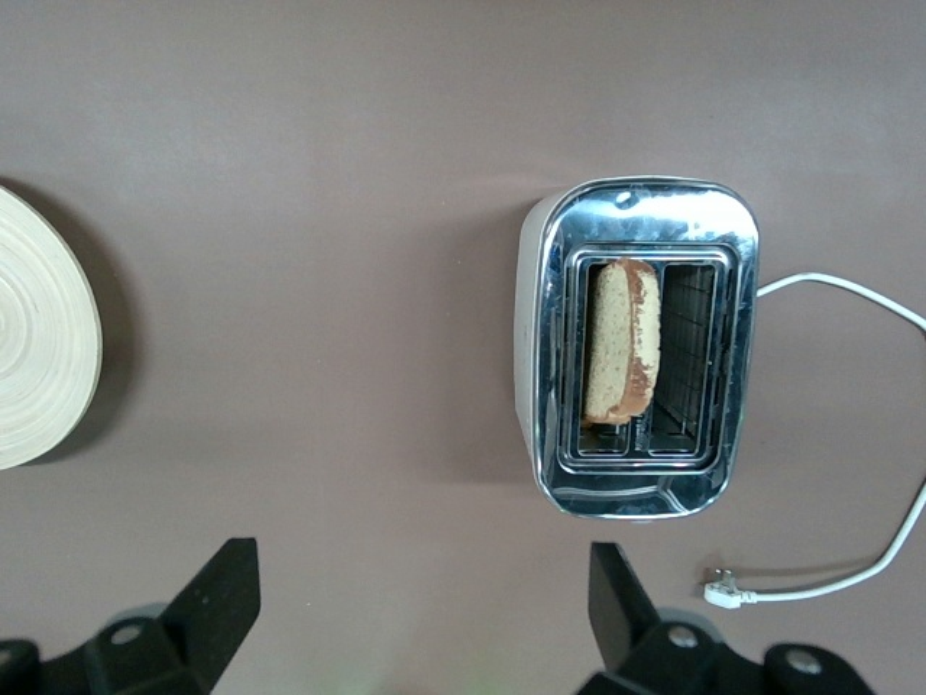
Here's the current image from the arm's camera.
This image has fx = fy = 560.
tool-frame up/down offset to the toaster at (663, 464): Down 2 inches.
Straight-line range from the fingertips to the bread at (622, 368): 9 inches.
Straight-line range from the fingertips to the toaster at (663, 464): 12 inches.
